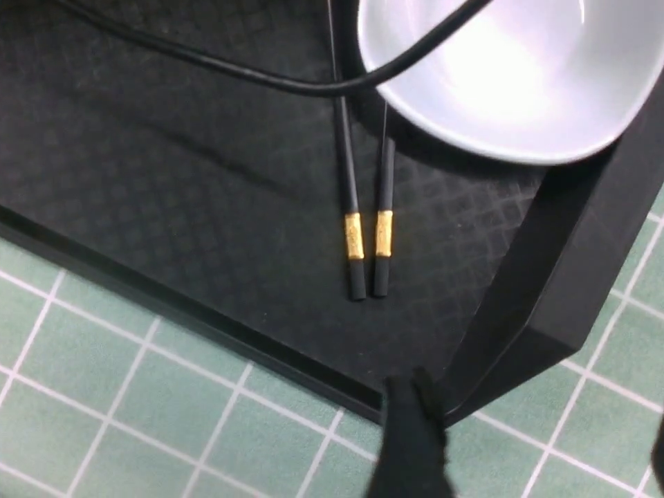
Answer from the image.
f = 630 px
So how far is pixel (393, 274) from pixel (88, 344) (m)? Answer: 0.146 m
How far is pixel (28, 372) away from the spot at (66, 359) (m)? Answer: 0.019 m
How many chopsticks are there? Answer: Two
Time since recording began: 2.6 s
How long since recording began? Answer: 2.6 seconds
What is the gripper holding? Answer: Nothing
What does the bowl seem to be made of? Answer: It looks like smooth, glossy ceramic or plastic.
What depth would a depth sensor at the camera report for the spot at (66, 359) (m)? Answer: 0.288 m
